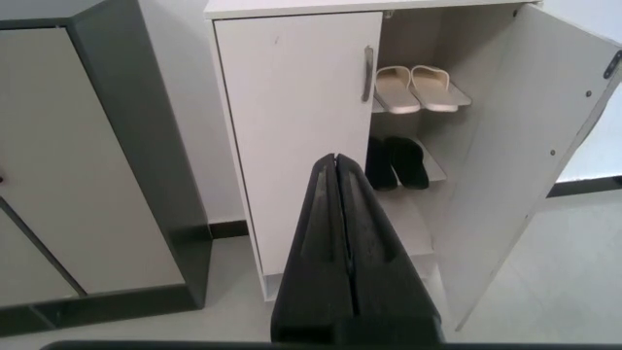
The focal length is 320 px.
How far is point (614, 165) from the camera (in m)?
1.121
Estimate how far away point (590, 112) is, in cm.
40.7
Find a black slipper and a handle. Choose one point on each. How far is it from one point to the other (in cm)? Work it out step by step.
Black slipper: pixel (404, 150), depth ≈ 79.6 cm
Handle: pixel (367, 49), depth ≈ 47.8 cm
Difference in the image plane ≈ 19.4 cm
Depth difference = 79.6 − 47.8 = 31.8 cm
Distance = √(difference in the image plane² + depth difference²) = √(19.4² + 31.8²) = 37.3 cm
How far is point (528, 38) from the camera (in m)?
0.487
